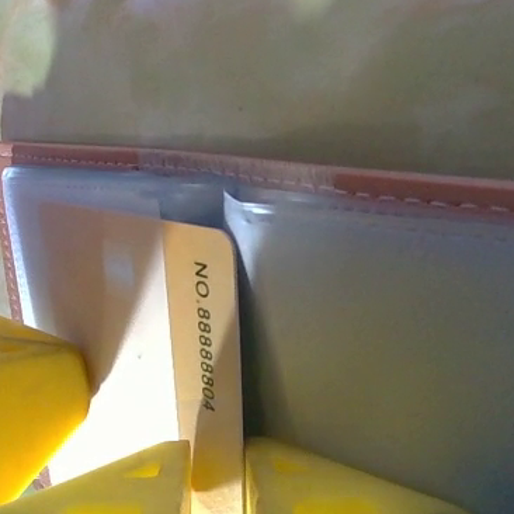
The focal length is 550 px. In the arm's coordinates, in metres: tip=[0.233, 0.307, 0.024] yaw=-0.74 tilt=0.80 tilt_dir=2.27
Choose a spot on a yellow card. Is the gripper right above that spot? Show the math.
Yellow card: pixel (174, 320)
Going straight down, the gripper lands at: (218, 463)
Gap right in the picture ≈ -0.010 m
Gap up in the picture ≈ 0.023 m
Picture right, in the arm's axes = (cos(yaw), sin(yaw)) = (cos(-0.74), sin(-0.74)) = (0.738, -0.674)
Picture up, in the arm's axes = (-sin(yaw), cos(yaw)) = (0.674, 0.738)
Move = gap right · picture right + gap up · picture up = -0.010 · (0.738, -0.674) + 0.023 · (0.674, 0.738) = (0.008, 0.024) m
New position = tip + move = (0.233, 0.307) + (0.008, 0.024) = (0.241, 0.331) m
Length of the move = √(0.008² + 0.024²) = 0.025 m
Lined up (within 0.02 m)? 0.025 ≥ 0.02, so no
